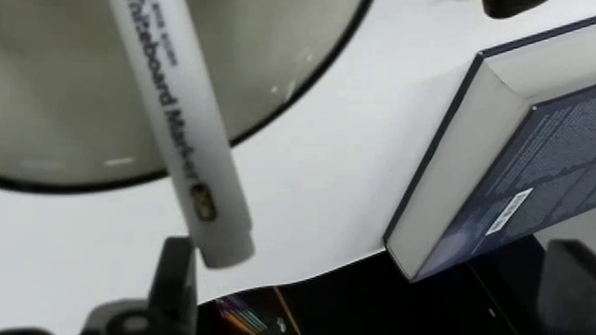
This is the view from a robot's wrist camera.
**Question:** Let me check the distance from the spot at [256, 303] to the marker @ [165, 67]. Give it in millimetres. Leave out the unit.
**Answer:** 672

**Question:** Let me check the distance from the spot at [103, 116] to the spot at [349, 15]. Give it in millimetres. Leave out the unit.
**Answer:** 60

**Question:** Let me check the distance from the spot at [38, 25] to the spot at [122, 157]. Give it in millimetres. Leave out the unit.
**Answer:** 41

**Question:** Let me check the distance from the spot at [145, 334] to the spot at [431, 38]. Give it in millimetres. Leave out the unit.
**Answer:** 249

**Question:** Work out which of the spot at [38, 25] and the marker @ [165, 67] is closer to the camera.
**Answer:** marker @ [165, 67]

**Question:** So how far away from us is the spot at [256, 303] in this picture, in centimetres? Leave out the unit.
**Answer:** 77.2

